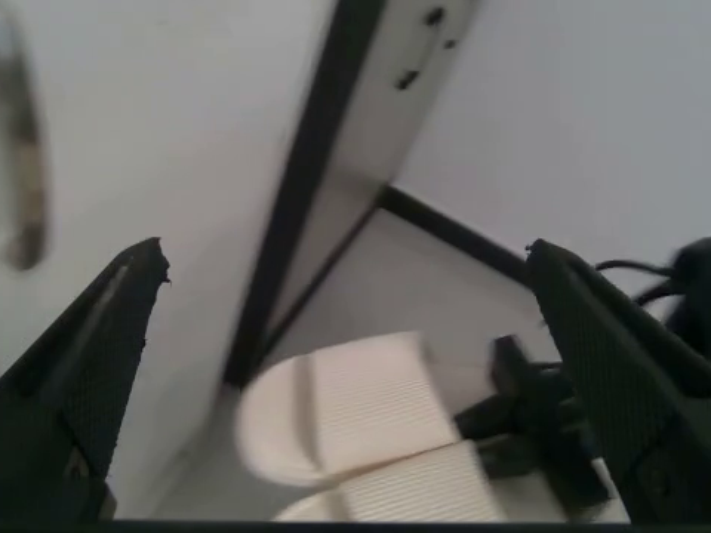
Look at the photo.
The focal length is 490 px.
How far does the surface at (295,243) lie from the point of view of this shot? The surface at (295,243) sits about 515 mm away.
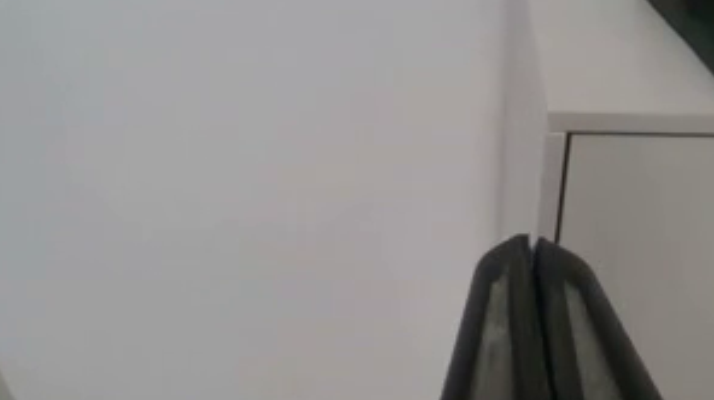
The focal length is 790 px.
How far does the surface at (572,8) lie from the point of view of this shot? The surface at (572,8) sits about 429 mm away.
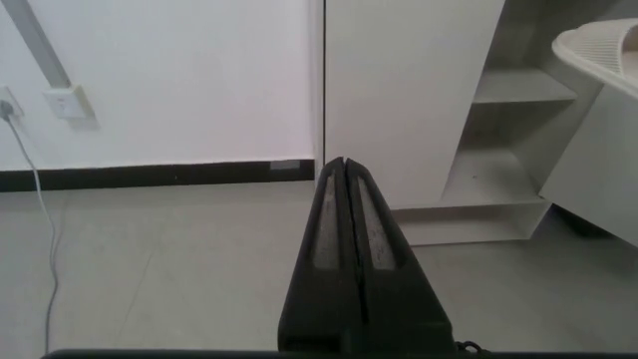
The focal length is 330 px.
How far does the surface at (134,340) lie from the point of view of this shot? The surface at (134,340) sits about 614 mm away.
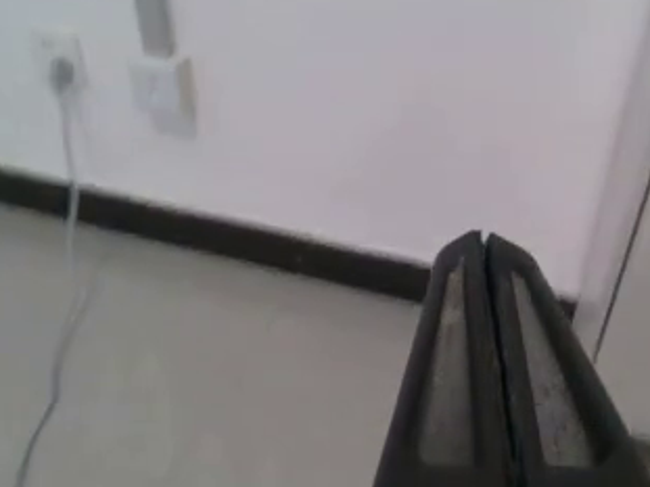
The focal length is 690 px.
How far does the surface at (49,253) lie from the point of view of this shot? The surface at (49,253) sits about 1031 mm away.
